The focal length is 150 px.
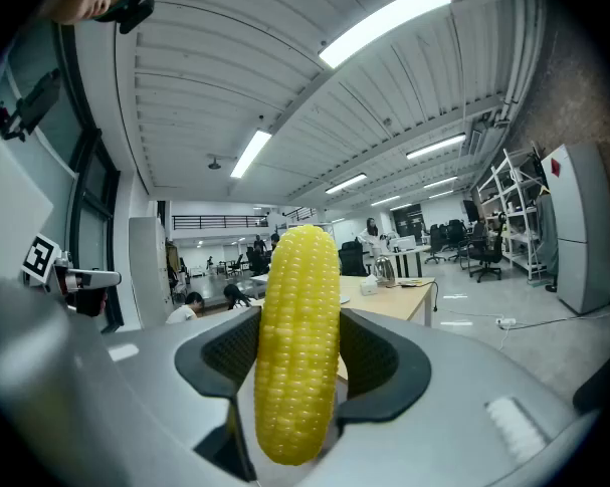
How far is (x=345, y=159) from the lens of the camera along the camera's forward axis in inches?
112.95

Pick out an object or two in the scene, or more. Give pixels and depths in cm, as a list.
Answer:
- corn cob (298, 345): 7.5 cm

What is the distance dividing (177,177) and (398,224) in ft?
21.699

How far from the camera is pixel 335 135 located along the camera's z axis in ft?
6.907

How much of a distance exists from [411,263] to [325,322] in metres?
5.125

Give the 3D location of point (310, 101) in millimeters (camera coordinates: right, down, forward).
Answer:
(62, -1516, 1239)

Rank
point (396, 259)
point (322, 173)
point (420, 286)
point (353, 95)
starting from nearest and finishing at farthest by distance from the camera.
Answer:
1. point (420, 286)
2. point (353, 95)
3. point (396, 259)
4. point (322, 173)

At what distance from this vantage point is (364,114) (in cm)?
167.5

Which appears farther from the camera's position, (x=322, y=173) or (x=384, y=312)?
(x=322, y=173)

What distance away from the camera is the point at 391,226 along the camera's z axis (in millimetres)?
5073

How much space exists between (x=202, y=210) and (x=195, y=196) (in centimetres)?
227.1

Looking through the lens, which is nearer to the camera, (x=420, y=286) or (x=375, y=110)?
(x=420, y=286)

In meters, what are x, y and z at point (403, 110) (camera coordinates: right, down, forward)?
(1.488, -1.938, 1.535)

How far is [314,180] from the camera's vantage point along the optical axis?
3.721 meters

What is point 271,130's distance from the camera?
5.629 feet

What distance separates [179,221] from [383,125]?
683.4 cm

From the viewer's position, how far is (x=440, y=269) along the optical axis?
300.2cm

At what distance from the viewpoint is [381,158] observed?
2.925 m
